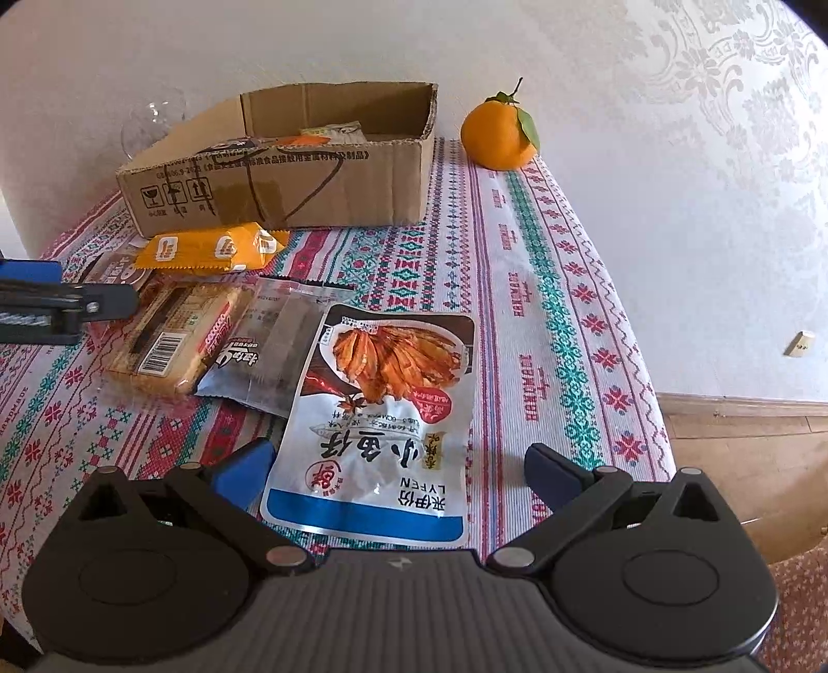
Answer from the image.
### the depth at the item at (x=171, y=337) in inches? No need to be exact. Spell it out.
Seven inches.

### Tell me how wide the white fish-snack pouch at (x=377, y=414) is. Use inches. No need to be exact. Spell it out.
Three inches.

### Along the viewing direction, how far away is the white fish-snack pouch at (x=377, y=414) in inches? No need to be exact. Spell it out.
Six inches.

### I want the one farther from the camera, the orange at (x=499, y=137) or the yellow-orange packet at (x=212, y=248).
The orange.

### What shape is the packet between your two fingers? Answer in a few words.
A flat rectangle

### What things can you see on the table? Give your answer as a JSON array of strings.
["open cardboard box", "orange with a leaf", "orange packet", "clear packet with a barcode", "grey packet", "white and blue packet with a food picture", "patterned tablecloth", "clear glass object"]

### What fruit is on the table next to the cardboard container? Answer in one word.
Orange

